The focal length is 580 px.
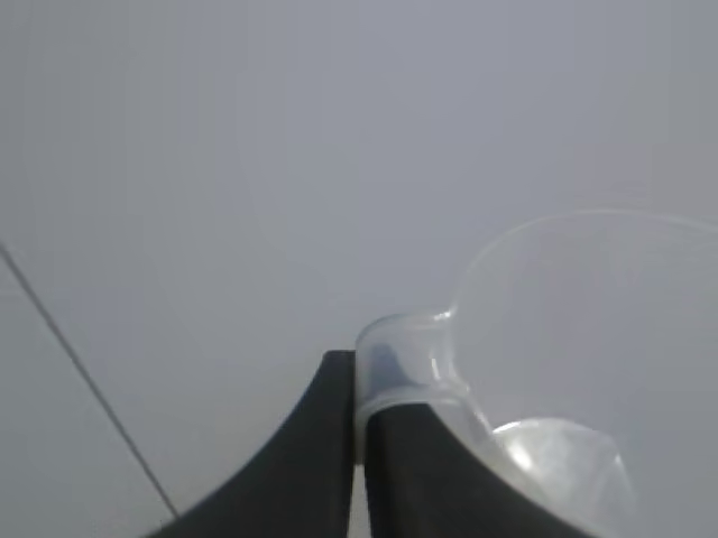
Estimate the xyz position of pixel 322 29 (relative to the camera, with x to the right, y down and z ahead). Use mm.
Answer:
(-22, -115, 297)

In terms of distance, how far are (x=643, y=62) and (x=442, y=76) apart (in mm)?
99

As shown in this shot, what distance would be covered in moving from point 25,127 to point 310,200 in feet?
0.522

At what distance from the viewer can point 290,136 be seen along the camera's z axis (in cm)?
30.8

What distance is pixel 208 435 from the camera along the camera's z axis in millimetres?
348

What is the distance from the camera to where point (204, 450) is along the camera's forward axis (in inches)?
13.78

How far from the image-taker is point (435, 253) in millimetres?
316

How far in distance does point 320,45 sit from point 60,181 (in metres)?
0.161

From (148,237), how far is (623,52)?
26.8cm

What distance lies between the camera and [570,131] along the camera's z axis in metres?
0.299

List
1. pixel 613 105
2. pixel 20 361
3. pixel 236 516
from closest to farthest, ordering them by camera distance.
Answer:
pixel 236 516 → pixel 613 105 → pixel 20 361

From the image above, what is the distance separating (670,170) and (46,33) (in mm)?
331

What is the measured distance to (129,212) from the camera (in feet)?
1.058

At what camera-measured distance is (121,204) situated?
322mm

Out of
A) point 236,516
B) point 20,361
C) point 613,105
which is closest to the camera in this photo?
point 236,516

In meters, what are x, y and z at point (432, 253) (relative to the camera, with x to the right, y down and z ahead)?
(0.036, 0.000, 0.316)

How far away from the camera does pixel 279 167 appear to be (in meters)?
0.312

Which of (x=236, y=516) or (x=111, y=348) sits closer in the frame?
(x=236, y=516)

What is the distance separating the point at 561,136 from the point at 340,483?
264 mm

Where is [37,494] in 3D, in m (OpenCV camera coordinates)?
(-0.205, 0.150, 0.365)

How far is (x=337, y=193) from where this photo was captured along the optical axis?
0.313 metres

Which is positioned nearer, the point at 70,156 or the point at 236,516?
the point at 236,516
